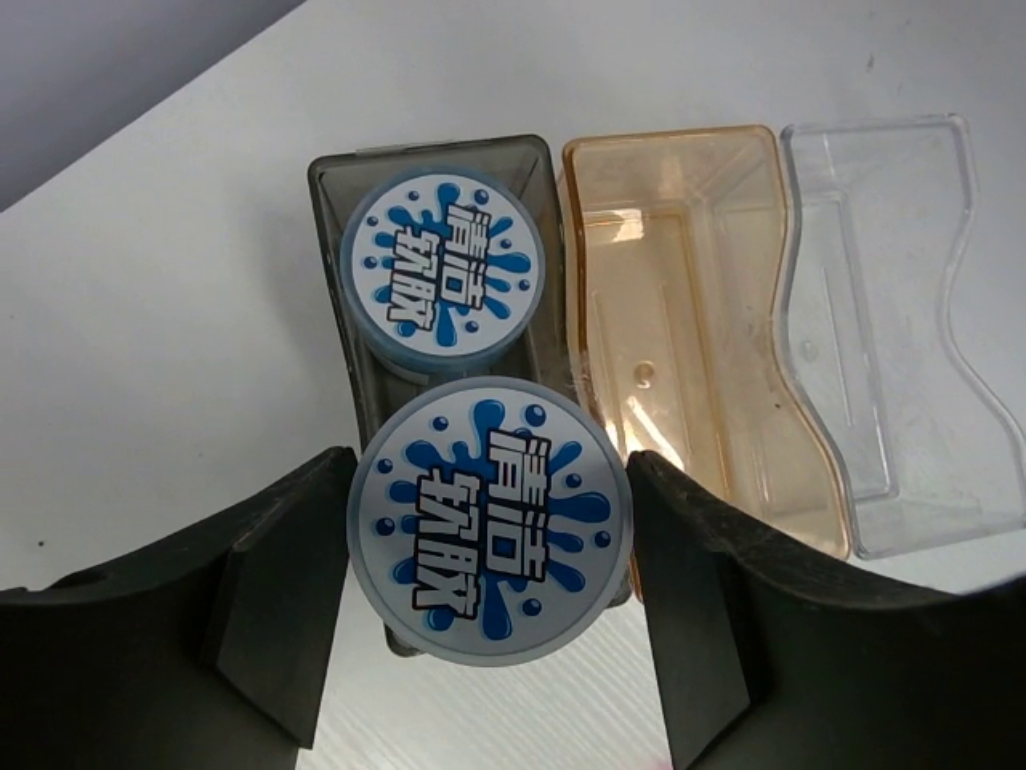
> What does the round blue-and-white tin at column 489, row 528 measure across?
Just about 5.7 centimetres.
> Depth estimate for the round blue-and-white tin at column 489, row 528, please.
12.6 centimetres from the camera.
